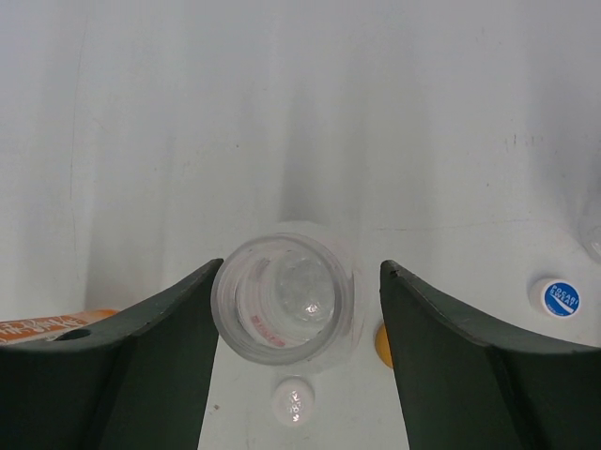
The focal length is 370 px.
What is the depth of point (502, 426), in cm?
6.2
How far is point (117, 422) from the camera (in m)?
0.068
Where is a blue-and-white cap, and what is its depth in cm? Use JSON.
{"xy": [560, 298], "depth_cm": 27.0}
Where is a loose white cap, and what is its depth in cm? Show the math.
Position in the image: (295, 401)
Opposite edges: (293, 379), (293, 426)
Size in the image = 426 − 379 = 47 px
Physical size ≈ 3.6 cm
Distance from the camera = focal length × physical size / size in the image = 370 × 3.6 / 47 = 28.3 cm
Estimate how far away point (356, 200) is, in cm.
30.6
